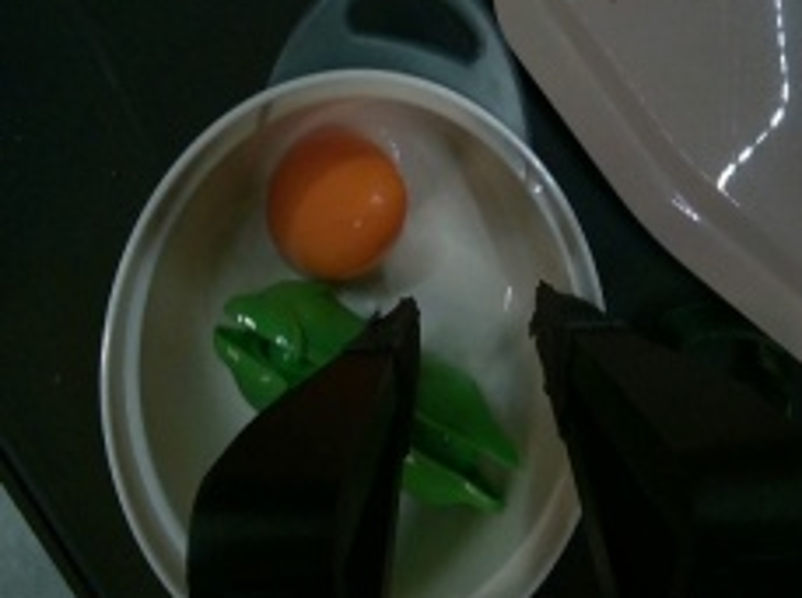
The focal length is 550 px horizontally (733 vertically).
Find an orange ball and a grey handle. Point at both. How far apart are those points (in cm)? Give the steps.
Orange ball: at (337, 204), depth ≈ 14.9 cm
Grey handle: at (327, 40), depth ≈ 16.9 cm
Difference in the image plane ≈ 4.0 cm
Depth difference = 16.9 - 14.9 = 2.0 cm
Distance = sqrt(difference in the image plane^2 + depth difference^2) = sqrt(4.0^2 + 2.0^2) = 4.5 cm
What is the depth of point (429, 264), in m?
0.17
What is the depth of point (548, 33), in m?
0.16
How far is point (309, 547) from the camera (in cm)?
7.0
